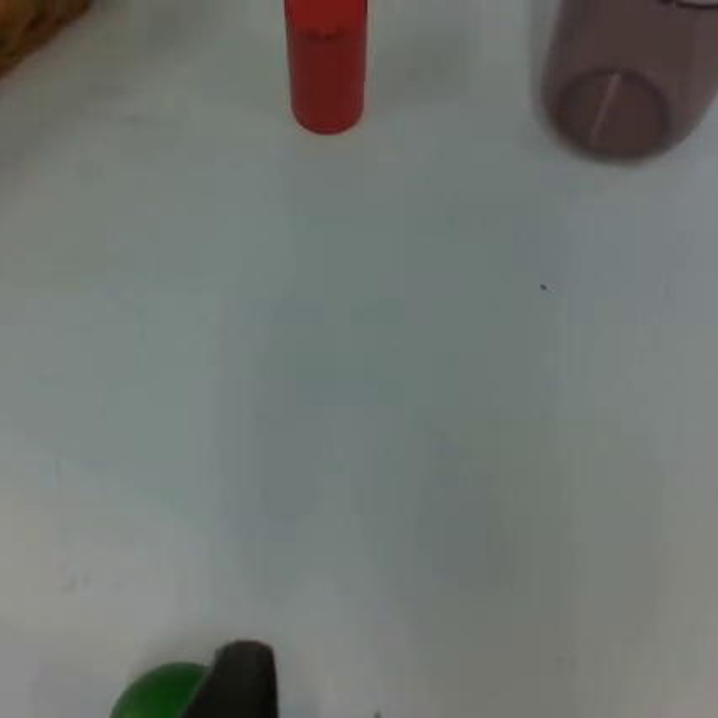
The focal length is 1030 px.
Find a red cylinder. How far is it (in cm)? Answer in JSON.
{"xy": [327, 65], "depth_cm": 37.2}
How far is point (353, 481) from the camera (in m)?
0.366
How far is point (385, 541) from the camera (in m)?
0.359
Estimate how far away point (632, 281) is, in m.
0.390
